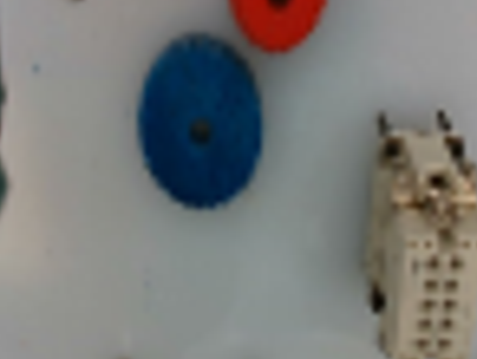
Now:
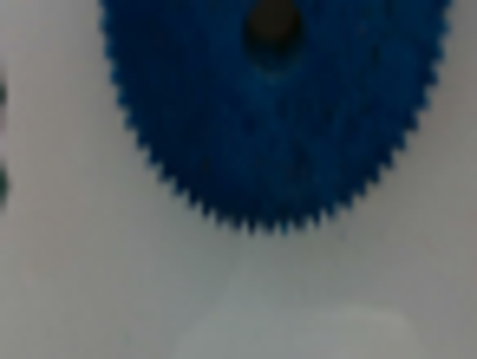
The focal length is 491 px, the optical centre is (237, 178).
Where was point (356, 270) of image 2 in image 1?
out of view
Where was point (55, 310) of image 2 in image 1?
[252, 322]
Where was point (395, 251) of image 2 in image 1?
out of view
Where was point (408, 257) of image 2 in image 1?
out of view
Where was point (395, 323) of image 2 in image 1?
out of view
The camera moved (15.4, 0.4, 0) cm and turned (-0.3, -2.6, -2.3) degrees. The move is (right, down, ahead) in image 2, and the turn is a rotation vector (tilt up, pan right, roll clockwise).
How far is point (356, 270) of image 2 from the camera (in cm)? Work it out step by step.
Same point in image 1: out of view, so can't triangulate
Depth by eye ≈ 31.2 cm
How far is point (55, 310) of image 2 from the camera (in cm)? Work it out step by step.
Same point in image 1: (252, 322)
Lens distortion: too large to triangulate
Depth by eye ≈ 33.5 cm
